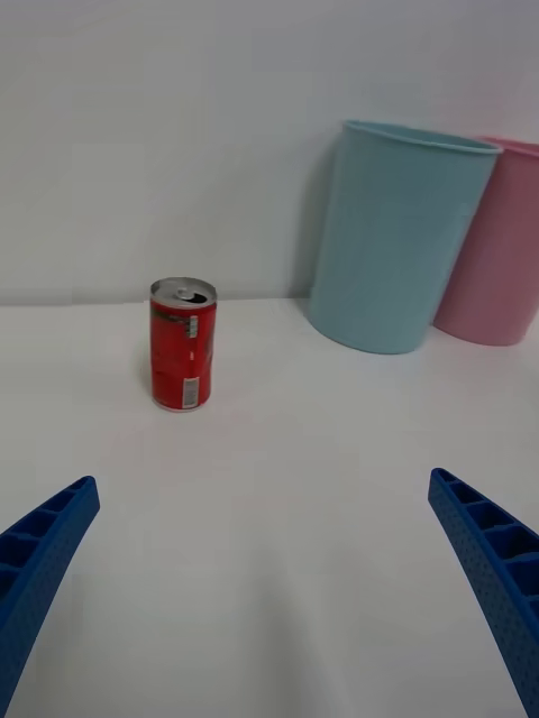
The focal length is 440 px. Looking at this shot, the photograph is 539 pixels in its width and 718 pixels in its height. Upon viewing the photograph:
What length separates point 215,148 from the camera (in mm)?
474

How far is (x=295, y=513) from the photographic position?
0.936 feet

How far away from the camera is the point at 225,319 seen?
1.730ft

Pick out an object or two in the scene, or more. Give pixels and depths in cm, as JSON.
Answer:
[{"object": "aluminum can", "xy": [181, 344], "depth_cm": 33.9}]

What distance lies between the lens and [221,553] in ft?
0.828

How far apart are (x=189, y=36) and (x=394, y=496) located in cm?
44.8

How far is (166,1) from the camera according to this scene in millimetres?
397

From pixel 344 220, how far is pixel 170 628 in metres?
0.402

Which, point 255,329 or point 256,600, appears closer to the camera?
point 256,600

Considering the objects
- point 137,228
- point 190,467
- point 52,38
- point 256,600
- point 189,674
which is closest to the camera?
point 189,674

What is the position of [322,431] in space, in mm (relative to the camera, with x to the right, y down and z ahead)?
(46, 58, 366)

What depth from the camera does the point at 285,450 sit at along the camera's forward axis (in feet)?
1.111

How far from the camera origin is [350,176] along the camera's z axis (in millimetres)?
449

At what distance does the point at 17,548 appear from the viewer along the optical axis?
0.376 feet

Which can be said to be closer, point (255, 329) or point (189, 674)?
point (189, 674)

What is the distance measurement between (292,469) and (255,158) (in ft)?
1.154

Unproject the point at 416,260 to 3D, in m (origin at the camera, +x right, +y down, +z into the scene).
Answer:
(0.151, -0.103, 0.450)

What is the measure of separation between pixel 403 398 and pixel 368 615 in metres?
0.231
